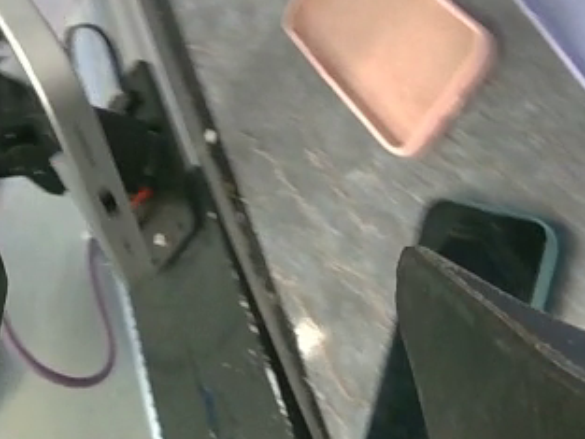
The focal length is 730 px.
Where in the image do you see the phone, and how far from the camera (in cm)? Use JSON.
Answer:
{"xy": [406, 423], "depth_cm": 34.8}

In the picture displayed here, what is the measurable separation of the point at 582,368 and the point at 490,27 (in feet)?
0.98

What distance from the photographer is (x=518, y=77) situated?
34.3 cm

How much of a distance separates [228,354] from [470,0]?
0.820 feet

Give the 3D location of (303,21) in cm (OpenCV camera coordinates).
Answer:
(0.7, -12.6, 46.2)

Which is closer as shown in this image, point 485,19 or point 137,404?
point 485,19

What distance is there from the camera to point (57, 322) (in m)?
0.67

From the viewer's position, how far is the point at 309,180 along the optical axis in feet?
1.45

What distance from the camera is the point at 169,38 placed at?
610mm

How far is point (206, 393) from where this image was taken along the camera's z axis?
47.3 cm

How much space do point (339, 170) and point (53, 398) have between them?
37.8 cm

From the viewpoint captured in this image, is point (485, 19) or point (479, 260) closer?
point (479, 260)

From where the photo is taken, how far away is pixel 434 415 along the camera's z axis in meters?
0.13

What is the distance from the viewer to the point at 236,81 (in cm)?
51.9

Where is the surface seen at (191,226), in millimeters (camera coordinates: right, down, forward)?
(-72, 5, 513)

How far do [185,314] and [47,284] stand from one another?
0.26 metres

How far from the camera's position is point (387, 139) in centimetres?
38.7

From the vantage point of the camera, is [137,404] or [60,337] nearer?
[137,404]
